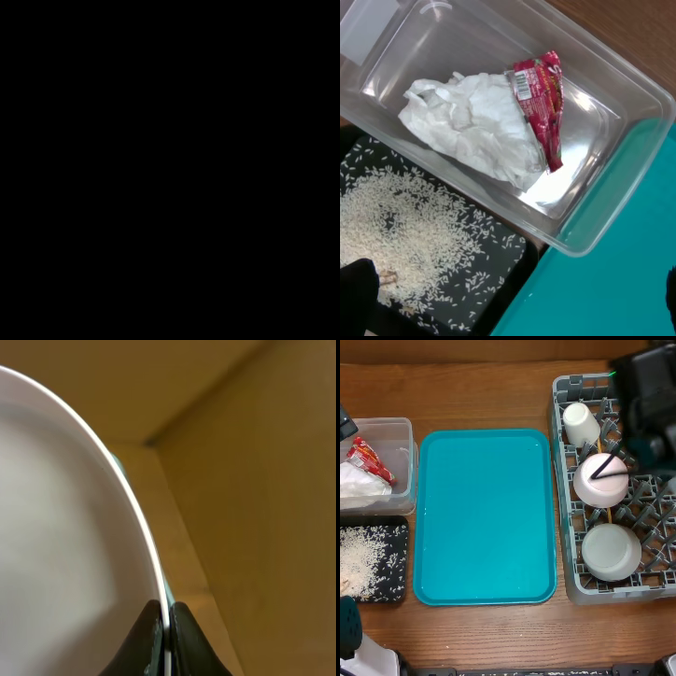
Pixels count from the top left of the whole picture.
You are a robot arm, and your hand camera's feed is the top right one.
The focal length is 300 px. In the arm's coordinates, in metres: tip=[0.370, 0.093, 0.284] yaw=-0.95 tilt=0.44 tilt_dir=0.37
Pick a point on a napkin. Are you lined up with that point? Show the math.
Napkin: pixel (472, 126)
Where the gripper would land: (497, 187)
Error right in the image ≈ -0.028 m
Error up in the image ≈ 0.072 m
Image right, in the arm's axes = (cos(yaw), sin(yaw)) = (cos(-0.95), sin(-0.95)) = (0.582, -0.813)
Image up, in the arm's axes = (-sin(yaw), cos(yaw)) = (0.813, 0.582)
Move = error right · image right + error up · image up = -0.028 · (0.582, -0.813) + 0.072 · (0.813, 0.582) = (0.042, 0.065) m
Target = tip + move = (0.370, 0.093) + (0.042, 0.065) = (0.412, 0.158) m
Distance to move = √(0.042² + 0.065²) = 0.077 m
Lined up (within 0.02 m)? 0.077 ≥ 0.02, so no
